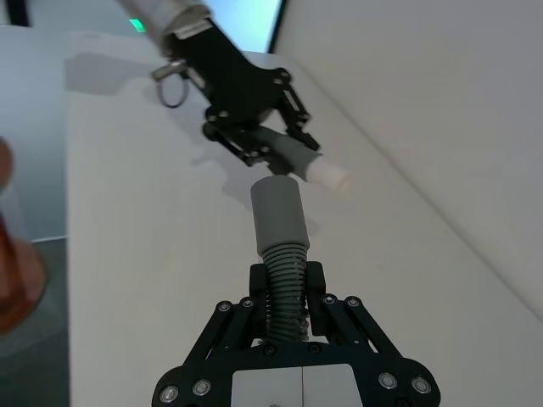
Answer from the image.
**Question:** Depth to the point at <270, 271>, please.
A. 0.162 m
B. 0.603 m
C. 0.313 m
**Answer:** A

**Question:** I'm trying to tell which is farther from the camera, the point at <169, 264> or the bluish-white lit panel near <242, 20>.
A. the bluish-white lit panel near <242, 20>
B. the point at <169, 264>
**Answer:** A

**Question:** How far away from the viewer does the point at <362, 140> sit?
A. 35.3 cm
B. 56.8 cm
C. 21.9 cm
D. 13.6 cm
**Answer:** B

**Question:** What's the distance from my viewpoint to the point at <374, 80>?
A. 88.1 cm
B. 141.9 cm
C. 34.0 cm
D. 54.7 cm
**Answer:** D

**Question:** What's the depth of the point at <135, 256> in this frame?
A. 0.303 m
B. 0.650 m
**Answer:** A

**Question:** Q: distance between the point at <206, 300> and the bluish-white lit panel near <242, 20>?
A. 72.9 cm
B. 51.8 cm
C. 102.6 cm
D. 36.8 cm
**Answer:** A

